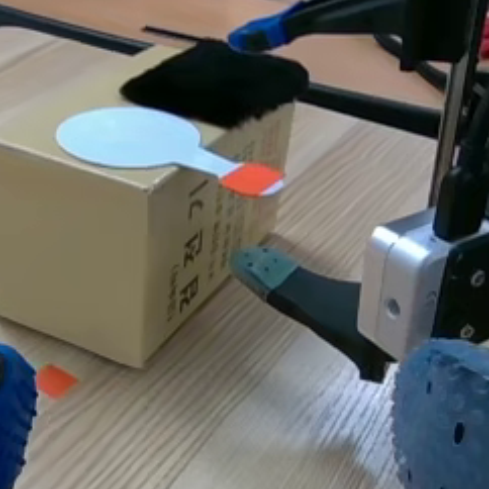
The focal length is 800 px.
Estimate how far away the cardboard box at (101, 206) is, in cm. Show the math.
Real span ≈ 13.4 cm
Opposite edges: (31, 107), (183, 321)
Span in pixels = √((183 - 31)² + (321 - 107)²) = 262 px
Distance = focal length · real span / span in pixels = 800 · 13.4 / 262 = 40.9 cm
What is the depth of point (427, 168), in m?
0.615
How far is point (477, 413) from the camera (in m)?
0.112
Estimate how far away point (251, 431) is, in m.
0.384
